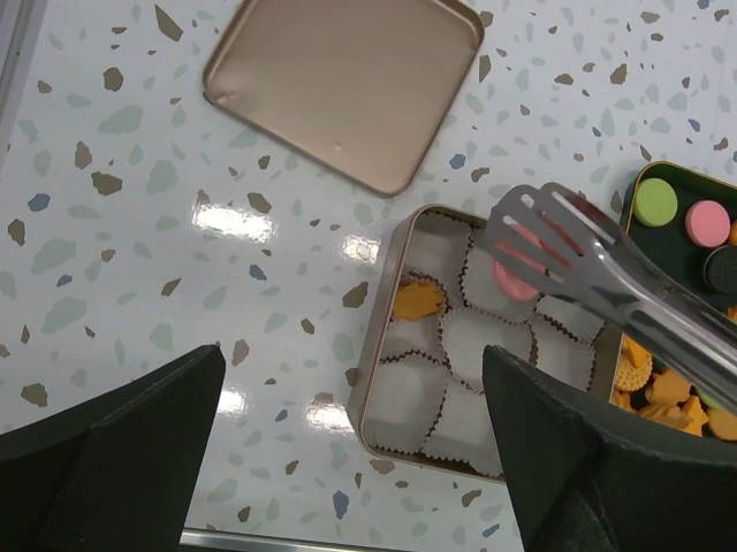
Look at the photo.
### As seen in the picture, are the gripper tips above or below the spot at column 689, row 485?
above

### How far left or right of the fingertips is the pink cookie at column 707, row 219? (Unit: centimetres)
31.9 right

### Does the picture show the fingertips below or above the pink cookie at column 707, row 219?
below

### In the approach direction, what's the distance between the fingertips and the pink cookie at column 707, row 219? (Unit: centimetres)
23.6

